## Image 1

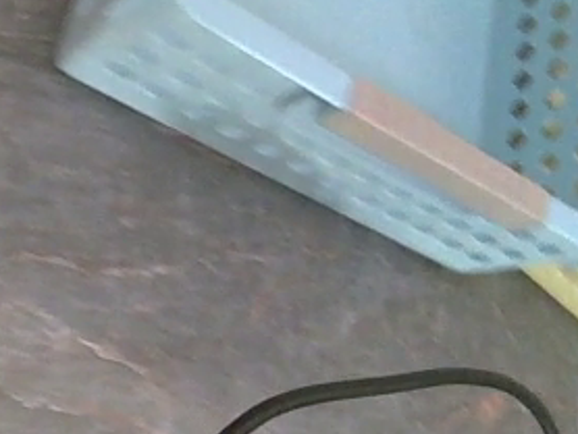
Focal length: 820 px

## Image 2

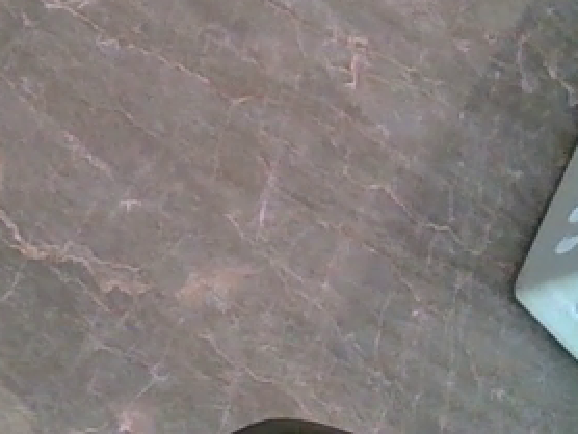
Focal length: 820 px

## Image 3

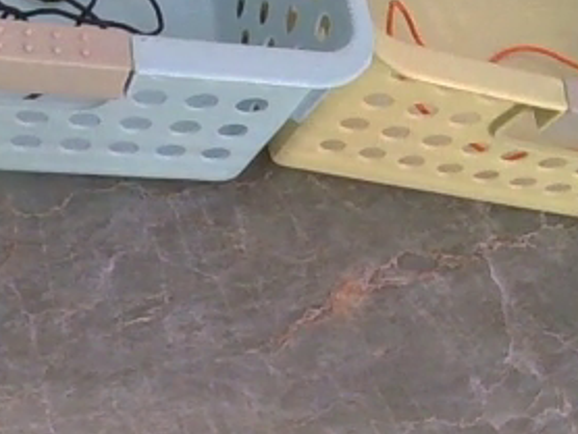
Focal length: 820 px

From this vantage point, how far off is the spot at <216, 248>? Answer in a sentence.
The camera is 26.8 cm from the spot at <216, 248>.
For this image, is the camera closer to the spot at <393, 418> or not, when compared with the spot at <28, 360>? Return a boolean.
false
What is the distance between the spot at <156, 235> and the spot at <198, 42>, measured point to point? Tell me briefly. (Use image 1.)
Around 7.7 cm, point to point.
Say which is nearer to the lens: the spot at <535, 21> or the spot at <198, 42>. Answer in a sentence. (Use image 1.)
It looks like the spot at <198, 42> is nearer.
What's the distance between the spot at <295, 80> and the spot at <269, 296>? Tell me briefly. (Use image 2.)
approx 7.5 cm
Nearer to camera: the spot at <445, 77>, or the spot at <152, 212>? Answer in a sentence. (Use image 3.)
That's the spot at <445, 77>.
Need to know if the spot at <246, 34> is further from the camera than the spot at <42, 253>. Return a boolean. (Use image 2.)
true
